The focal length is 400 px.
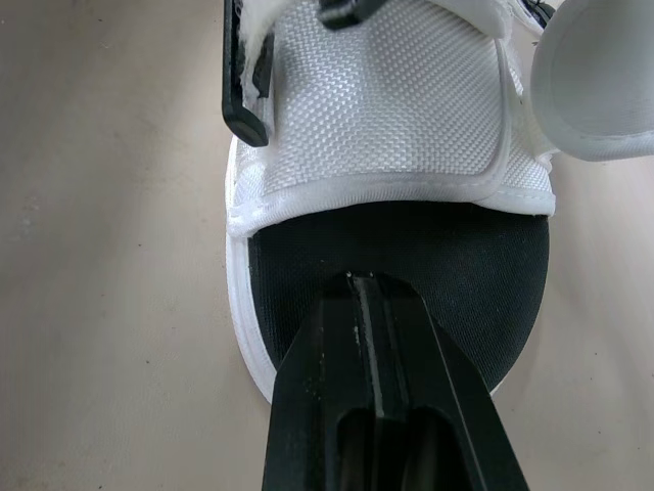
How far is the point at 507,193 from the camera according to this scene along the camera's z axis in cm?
11.1

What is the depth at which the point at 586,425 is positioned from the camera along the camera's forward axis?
122 mm

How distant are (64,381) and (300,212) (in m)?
0.063

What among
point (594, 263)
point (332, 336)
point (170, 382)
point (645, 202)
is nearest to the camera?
point (332, 336)

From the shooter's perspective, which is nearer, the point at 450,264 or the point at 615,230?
the point at 450,264

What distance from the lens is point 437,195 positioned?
93 millimetres

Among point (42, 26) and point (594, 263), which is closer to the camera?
point (42, 26)

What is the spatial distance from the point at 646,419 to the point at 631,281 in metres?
0.053

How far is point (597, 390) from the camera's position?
0.421ft

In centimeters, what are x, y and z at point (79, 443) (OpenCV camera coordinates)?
(-5.2, 4.1, 8.1)

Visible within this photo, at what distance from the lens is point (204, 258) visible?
101mm

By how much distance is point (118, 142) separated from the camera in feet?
0.364

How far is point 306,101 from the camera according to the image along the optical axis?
0.089 meters

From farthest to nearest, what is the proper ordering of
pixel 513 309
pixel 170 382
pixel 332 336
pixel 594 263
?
pixel 594 263
pixel 513 309
pixel 170 382
pixel 332 336

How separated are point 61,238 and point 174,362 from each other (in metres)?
0.041

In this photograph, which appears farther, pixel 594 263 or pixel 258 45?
pixel 594 263

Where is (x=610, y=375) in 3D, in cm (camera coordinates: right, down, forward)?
(9.7, 4.4, 13.3)

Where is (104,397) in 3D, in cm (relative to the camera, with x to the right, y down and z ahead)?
(-4.9, 3.3, 8.6)

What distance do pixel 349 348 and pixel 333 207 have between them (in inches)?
1.40

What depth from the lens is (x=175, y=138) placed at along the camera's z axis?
0.381 feet

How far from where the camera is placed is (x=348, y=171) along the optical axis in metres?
0.084

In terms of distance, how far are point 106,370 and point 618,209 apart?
0.672 feet
